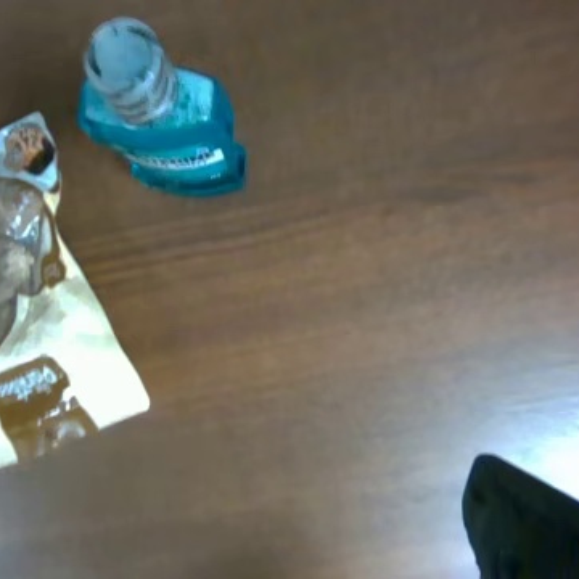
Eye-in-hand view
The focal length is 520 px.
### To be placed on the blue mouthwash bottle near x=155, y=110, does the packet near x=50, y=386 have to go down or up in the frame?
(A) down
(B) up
B

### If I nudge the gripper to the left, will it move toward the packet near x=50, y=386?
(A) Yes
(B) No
A

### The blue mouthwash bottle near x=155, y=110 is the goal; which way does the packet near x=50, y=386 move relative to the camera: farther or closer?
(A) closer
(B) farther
A

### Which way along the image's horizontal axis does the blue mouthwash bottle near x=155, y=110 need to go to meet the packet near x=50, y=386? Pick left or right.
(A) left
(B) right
A

